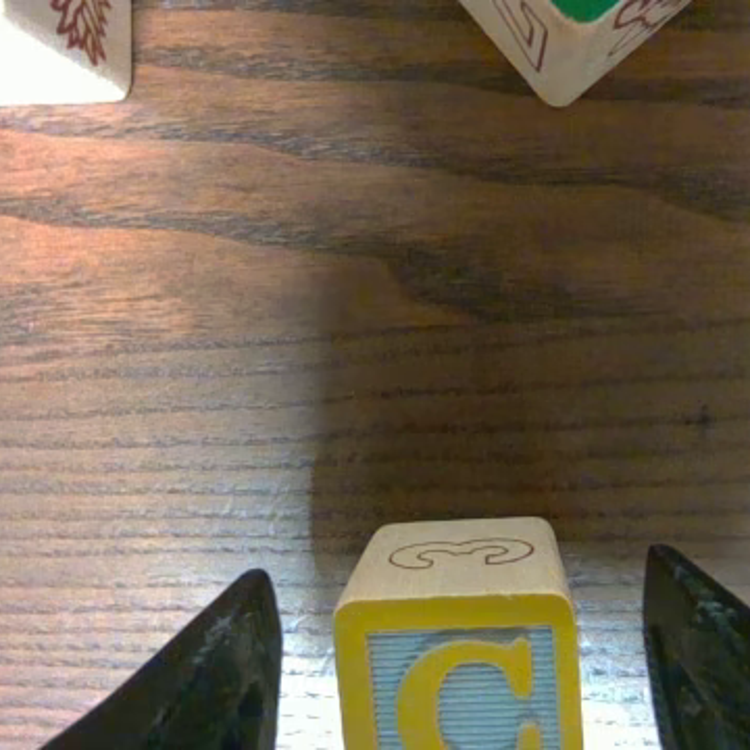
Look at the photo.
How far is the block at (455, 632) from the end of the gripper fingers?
0.6 inches

